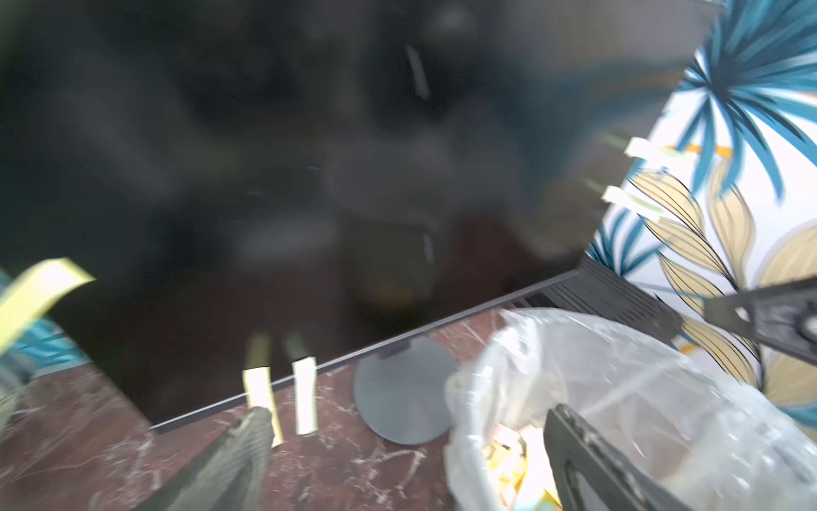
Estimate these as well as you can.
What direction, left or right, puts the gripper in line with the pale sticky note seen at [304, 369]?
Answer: I'd say left.
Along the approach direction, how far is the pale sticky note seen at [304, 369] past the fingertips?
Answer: Looks like 0.169 metres.
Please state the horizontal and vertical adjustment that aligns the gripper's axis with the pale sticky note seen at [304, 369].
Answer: Shift 0.115 metres to the left and 0.164 metres down.
